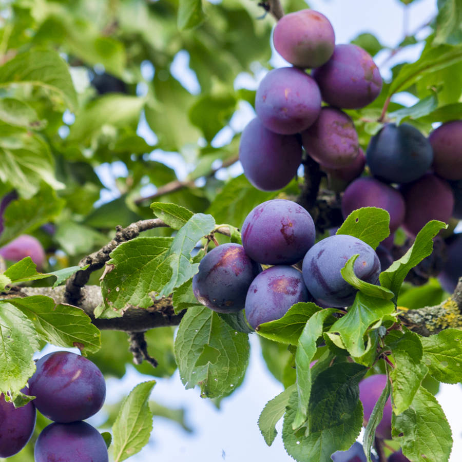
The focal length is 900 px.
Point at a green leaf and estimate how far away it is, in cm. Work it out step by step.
Position in the image: (59, 323)
Endpoints: (10, 299), (100, 345)
Size in pixels = √((100 - 10)² + (345 - 299)²) = 101 px
Physical size ≈ 5.6 cm
Depth = focal length × physical size / size in pixels = 900 × 5.6 / 101 = 49.9 cm
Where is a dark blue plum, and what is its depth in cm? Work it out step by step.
Position in the image: (68, 387)
Endpoints: (35, 372), (102, 403)
Size in pixels = √((102 - 35)² + (403 - 372)²) = 74 px
Physical size ≈ 4.1 cm
Depth = focal length × physical size / size in pixels = 900 × 4.1 / 74 = 49.9 cm
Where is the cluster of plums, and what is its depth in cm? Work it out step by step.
Position in the image: (282, 279)
Endpoints: (192, 279), (374, 251)
Size in pixels = √((374 - 192)² + (279 - 251)²) = 184 px
Physical size ≈ 9.5 cm
Depth = focal length × physical size / size in pixels = 900 × 9.5 / 184 = 46.5 cm
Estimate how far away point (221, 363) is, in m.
0.511
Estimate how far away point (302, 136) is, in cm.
60.6
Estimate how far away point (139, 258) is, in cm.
47.1
